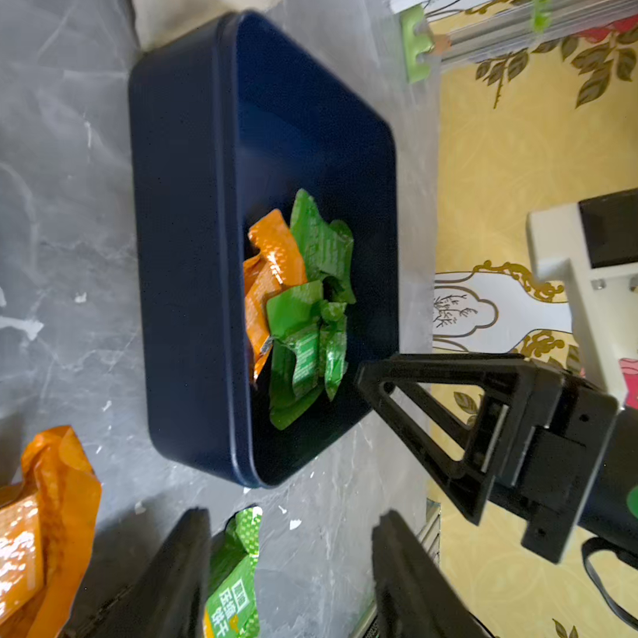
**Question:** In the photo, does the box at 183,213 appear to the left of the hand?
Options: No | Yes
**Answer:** Yes

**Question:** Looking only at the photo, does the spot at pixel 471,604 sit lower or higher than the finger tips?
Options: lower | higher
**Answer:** lower

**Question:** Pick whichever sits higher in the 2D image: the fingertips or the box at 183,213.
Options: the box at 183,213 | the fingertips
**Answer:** the box at 183,213

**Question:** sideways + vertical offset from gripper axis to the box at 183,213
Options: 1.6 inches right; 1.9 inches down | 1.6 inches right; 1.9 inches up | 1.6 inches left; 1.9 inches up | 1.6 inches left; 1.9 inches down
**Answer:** 1.6 inches left; 1.9 inches up

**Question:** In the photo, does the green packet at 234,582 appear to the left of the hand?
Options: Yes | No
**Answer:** Yes

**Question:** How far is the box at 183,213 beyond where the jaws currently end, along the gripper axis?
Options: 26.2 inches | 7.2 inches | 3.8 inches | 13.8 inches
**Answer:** 3.8 inches

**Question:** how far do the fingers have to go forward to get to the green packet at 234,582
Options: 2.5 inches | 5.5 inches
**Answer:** 2.5 inches

